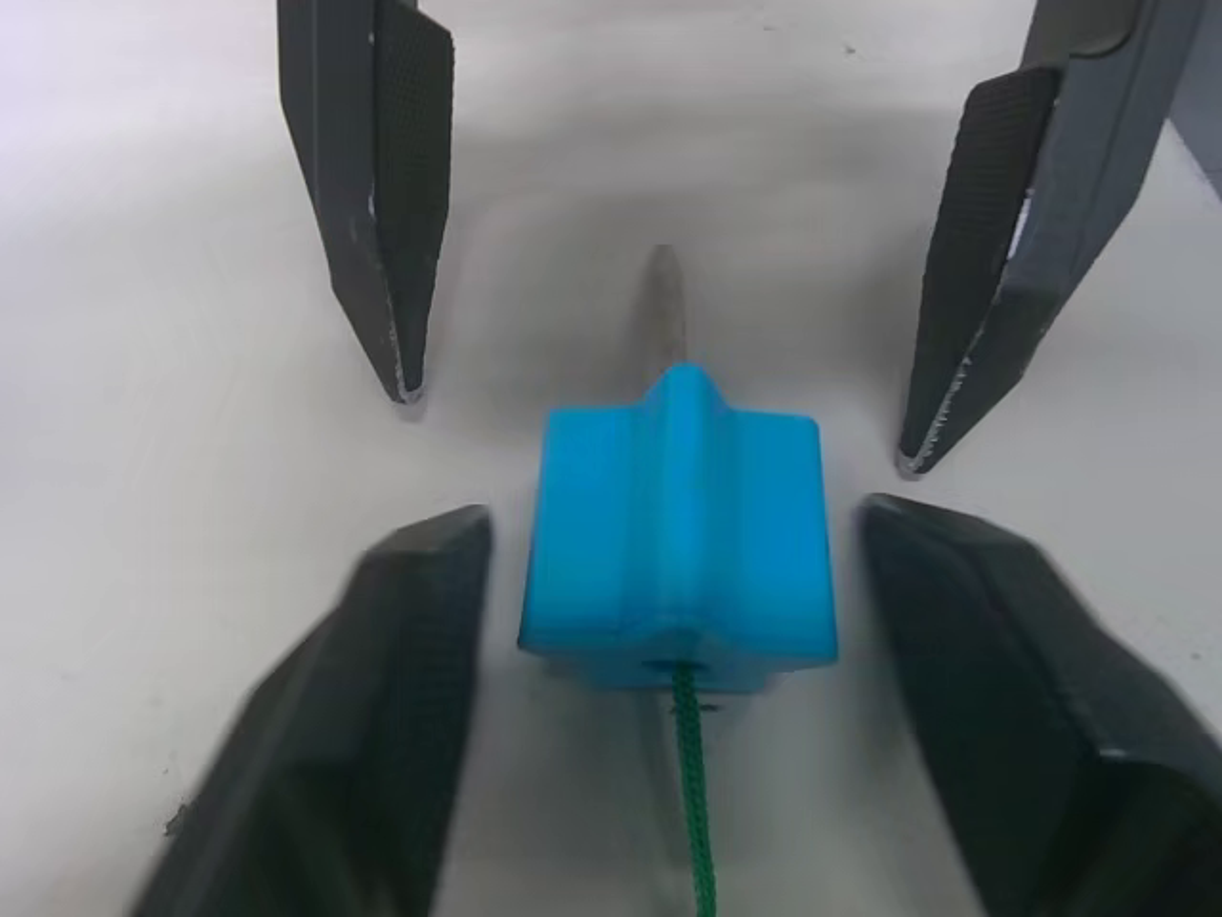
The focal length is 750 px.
Edge to edge, the blue block spans 3.2 cm.
The scene depth at the blue block is 7.4 cm.
